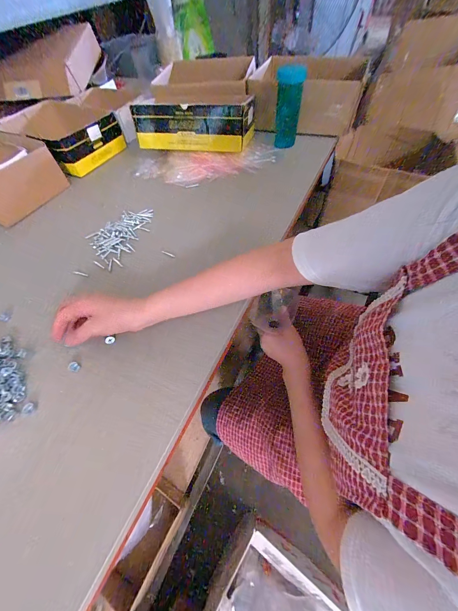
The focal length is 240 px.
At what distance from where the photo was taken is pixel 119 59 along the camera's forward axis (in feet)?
3.66

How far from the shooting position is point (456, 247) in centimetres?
20.6

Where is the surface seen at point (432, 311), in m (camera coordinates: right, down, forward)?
(0.185, 0.005, 0.219)

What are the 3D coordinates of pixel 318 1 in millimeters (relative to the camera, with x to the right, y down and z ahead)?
(469, -1603, 1269)

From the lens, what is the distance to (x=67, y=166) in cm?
65.8

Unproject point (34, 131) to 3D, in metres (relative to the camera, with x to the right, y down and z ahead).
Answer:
(-0.608, -0.542, 0.751)

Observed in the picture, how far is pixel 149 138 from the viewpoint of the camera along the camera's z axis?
653mm

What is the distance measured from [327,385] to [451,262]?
21.9 cm

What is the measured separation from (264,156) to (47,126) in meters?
0.68

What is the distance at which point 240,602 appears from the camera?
59.8cm

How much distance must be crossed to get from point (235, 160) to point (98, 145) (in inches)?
15.66

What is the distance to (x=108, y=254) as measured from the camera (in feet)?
1.65

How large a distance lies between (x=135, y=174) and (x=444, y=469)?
2.703ft

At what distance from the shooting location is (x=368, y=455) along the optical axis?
22.2cm

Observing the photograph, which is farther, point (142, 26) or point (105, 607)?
point (142, 26)

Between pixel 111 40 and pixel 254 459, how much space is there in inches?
66.02

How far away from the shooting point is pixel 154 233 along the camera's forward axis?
53.7 cm

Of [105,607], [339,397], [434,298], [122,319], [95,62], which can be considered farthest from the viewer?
[95,62]

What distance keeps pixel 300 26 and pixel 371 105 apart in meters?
1.28

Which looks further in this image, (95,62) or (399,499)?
(95,62)

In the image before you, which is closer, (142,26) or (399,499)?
(399,499)

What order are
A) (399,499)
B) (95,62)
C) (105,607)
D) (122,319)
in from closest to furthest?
1. (399,499)
2. (122,319)
3. (105,607)
4. (95,62)

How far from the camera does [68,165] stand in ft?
2.16
